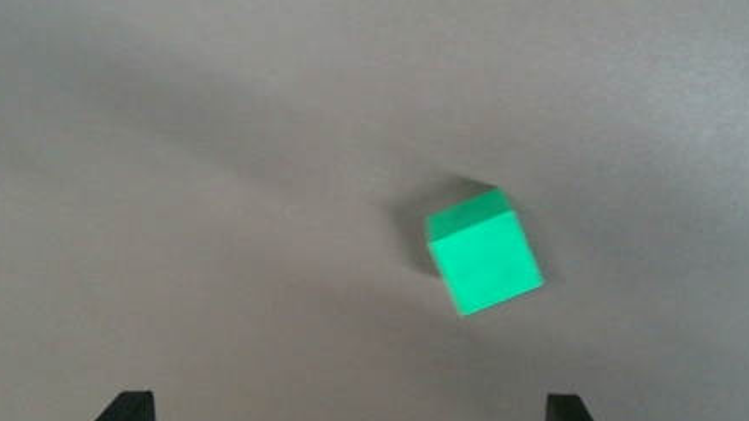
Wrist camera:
Input: Tell me the width of the green cube at (477, 242) in the real world. (in inches) Format: JSON
Output: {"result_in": 1.3}
Input: For this image, determine the depth of the green cube at (477, 242). (in inches) Format: JSON
Output: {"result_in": 9.8}
